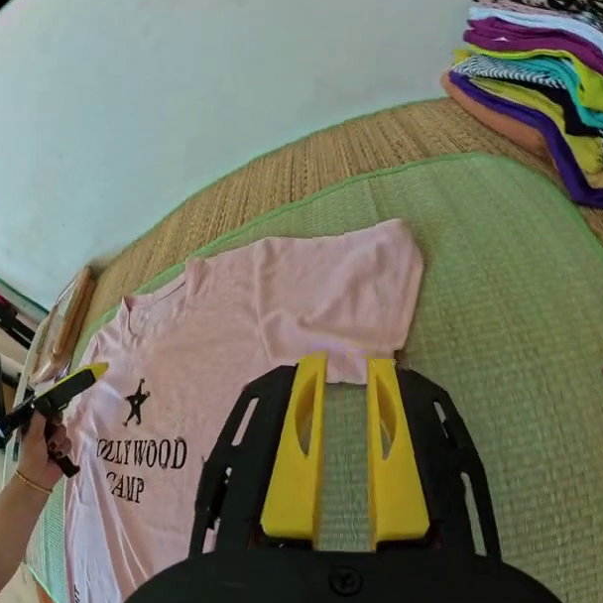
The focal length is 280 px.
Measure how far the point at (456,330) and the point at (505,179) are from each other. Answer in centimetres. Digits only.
20
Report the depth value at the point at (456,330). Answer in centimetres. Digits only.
18
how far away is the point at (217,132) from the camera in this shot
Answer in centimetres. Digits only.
52
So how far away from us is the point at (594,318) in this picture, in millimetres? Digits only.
129
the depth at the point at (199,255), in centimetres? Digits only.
44
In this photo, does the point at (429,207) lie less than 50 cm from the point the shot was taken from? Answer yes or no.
yes
